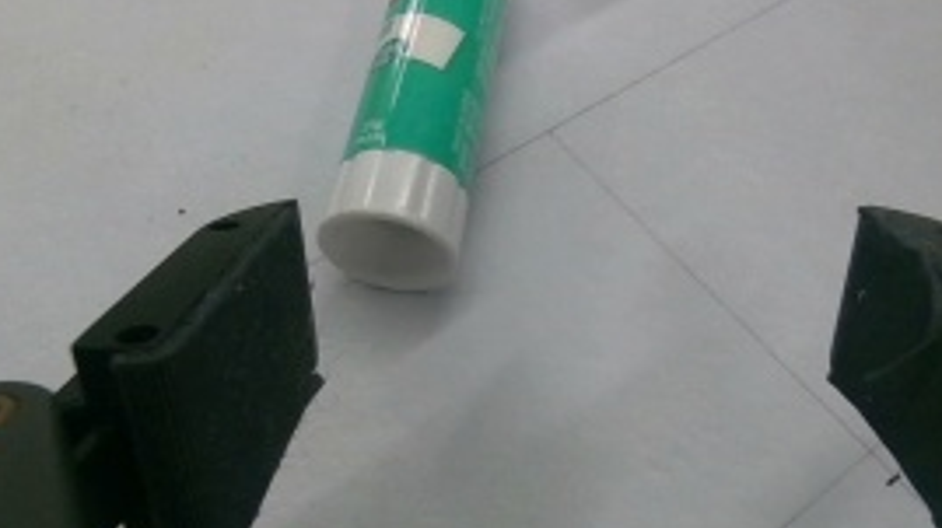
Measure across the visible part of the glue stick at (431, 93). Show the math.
Real size ≈ 2.2 cm
Endpoints: (368, 77), (483, 106)
Apparent size = sqrt((483 - 368)^2 + (106 - 77)^2) = 119 px
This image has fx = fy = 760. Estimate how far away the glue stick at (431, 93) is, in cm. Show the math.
Distance = focal length * real size / apparent size = 760 * 2.2 / 119 = 14.1 cm
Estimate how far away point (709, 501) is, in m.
0.128
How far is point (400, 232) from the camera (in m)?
0.130
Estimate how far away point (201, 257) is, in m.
0.088
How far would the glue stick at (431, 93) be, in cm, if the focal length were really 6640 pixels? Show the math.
Distance = focal length * real size / apparent size = 6640 * 2.2 / 119 = 122.8 cm
